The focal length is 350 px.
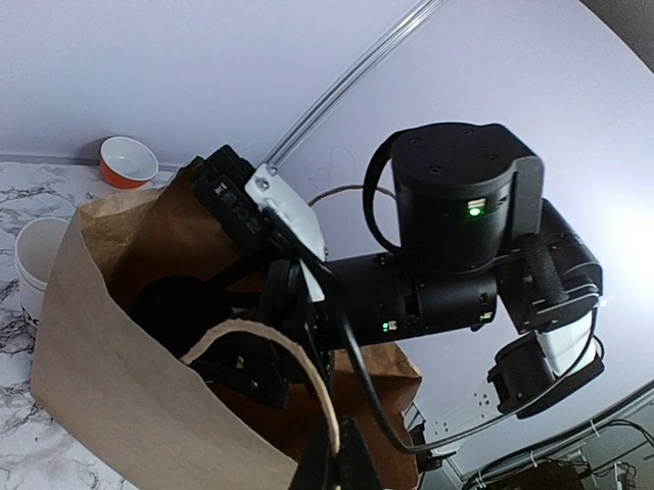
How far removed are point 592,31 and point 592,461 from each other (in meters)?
0.98

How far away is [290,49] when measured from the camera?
629mm

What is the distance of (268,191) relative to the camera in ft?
0.56

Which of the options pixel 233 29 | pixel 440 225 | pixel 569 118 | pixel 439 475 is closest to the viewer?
pixel 440 225

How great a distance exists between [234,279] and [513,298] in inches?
7.01

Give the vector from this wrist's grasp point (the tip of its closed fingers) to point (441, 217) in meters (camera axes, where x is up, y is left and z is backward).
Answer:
(0.067, -0.045, -0.048)

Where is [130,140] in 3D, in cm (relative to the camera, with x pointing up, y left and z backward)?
(21.2, 38.6, -55.7)

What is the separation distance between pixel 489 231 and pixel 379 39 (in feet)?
2.56

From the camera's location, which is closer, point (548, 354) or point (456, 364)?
point (548, 354)

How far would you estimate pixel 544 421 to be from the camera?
624mm

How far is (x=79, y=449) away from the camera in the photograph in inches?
10.52

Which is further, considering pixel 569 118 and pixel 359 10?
pixel 359 10

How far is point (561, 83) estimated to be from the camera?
561 millimetres

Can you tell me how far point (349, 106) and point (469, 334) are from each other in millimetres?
617

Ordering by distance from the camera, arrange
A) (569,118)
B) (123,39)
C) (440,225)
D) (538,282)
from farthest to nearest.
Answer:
(569,118)
(123,39)
(538,282)
(440,225)

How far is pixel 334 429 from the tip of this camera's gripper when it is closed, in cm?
1.2

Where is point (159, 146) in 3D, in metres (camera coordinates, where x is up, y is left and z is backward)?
(0.221, 0.365, -0.643)

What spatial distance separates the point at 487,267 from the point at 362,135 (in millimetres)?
704

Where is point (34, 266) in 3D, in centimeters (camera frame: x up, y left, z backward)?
(-1.7, 33.3, -28.5)

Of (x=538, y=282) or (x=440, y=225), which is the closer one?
(x=440, y=225)

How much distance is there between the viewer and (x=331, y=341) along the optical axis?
0.20 meters

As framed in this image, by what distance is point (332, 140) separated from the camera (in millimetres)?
851

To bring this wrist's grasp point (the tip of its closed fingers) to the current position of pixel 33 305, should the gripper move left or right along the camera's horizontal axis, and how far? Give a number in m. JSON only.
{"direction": "left", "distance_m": 0.307}

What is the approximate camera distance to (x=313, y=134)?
0.88m

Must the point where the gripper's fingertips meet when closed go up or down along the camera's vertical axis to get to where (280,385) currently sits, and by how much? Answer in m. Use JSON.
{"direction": "down", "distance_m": 0.021}

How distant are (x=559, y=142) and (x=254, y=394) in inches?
28.24

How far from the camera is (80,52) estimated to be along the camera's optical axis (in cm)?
36.2
